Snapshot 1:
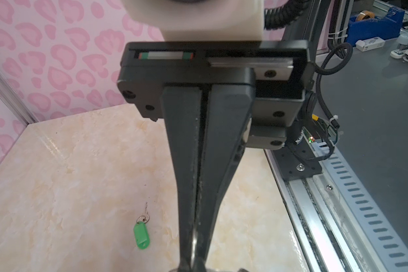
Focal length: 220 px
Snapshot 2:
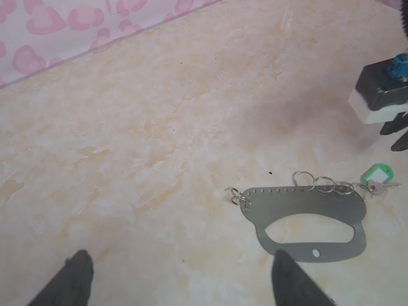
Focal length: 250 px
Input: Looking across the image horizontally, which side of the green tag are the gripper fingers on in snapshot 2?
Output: left
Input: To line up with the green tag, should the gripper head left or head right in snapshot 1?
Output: left
